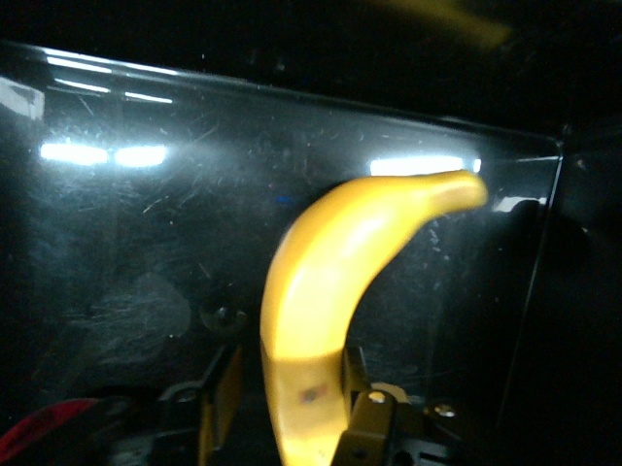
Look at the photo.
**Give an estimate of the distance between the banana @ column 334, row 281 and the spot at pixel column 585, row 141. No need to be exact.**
About 13 cm.

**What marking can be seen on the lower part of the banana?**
There is a small, blurry dark smudge on it.

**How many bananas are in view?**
There is one banana in view.

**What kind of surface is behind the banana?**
A shiny, dark, scratched surface.

